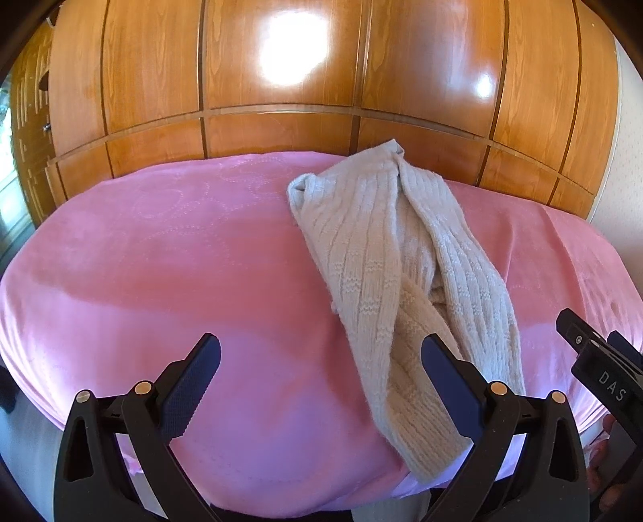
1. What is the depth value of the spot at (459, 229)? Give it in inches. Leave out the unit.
12.8
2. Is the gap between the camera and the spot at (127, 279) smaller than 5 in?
No.
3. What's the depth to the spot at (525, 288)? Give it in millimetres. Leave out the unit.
279
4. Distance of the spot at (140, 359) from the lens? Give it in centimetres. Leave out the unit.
16.3
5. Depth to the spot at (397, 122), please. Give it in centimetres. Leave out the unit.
51.0
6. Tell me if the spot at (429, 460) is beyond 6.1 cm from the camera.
Yes.
